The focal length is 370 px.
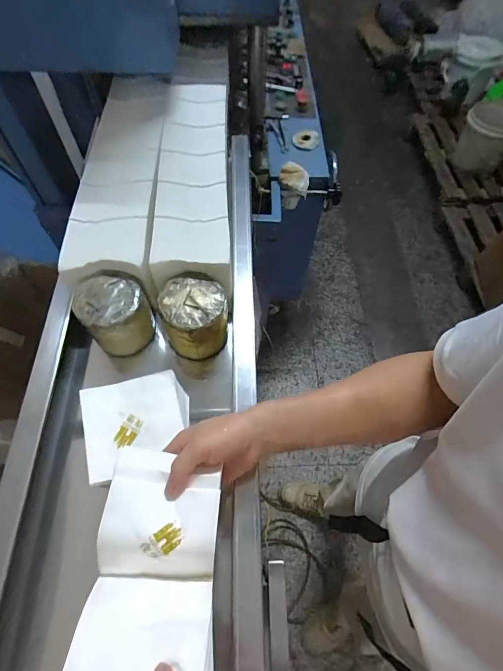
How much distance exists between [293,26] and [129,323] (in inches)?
56.07

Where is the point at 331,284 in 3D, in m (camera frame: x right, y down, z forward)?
(0.402, -0.252, 1.840)

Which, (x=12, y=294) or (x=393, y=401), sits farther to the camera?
(x=12, y=294)

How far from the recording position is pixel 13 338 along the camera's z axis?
87.2 centimetres

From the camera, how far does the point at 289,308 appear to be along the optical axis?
1.71m

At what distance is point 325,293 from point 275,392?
0.58m

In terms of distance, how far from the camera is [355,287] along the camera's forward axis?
1868mm

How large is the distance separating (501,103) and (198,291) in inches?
104.12

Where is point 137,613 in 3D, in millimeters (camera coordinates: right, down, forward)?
(-101, 245, 324)

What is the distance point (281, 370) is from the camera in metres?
1.60

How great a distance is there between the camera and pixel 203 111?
0.70 m

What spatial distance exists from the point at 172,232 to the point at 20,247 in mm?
1295

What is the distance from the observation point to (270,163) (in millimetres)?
1028

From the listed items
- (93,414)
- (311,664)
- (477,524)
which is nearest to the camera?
(477,524)

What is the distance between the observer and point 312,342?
5.493 ft

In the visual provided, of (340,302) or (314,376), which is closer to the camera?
(314,376)

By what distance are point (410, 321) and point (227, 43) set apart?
1.42 m

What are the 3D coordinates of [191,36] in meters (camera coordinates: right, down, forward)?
(-0.137, -0.689, 0.851)

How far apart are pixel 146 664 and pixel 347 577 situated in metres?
1.19

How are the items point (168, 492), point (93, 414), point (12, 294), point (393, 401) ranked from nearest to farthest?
point (168, 492) → point (393, 401) → point (93, 414) → point (12, 294)

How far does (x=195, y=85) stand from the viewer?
0.74 metres

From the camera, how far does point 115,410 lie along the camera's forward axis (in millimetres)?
465
